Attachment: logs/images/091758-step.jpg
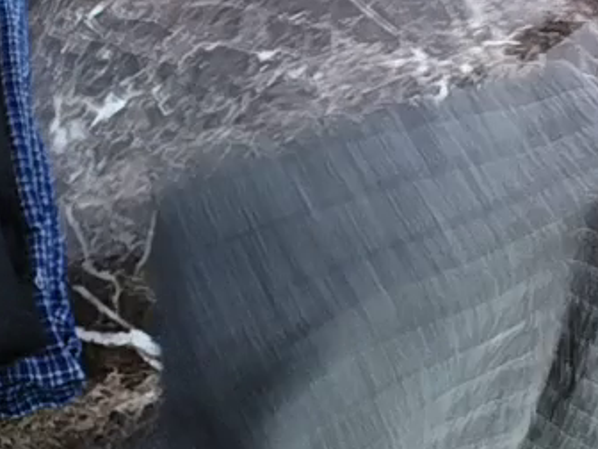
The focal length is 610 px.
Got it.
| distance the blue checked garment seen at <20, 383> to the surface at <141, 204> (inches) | 4.0 |
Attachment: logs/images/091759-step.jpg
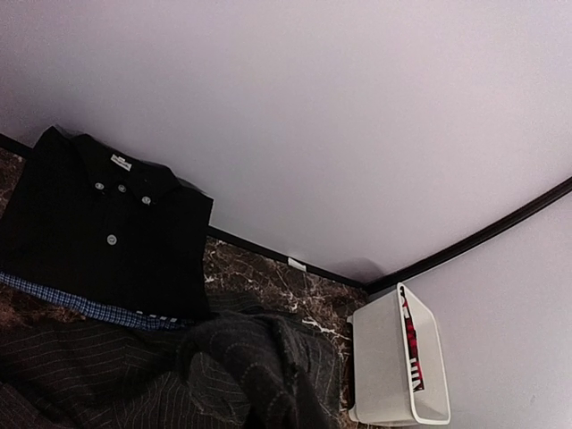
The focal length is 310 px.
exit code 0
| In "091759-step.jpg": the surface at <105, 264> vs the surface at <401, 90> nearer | surface at <105, 264> |
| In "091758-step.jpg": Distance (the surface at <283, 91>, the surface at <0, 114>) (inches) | 7.0 |
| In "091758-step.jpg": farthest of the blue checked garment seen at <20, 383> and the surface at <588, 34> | surface at <588, 34> |
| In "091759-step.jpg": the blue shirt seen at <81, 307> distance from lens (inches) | 12.1 |
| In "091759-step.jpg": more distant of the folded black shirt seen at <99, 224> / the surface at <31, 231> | folded black shirt seen at <99, 224> |
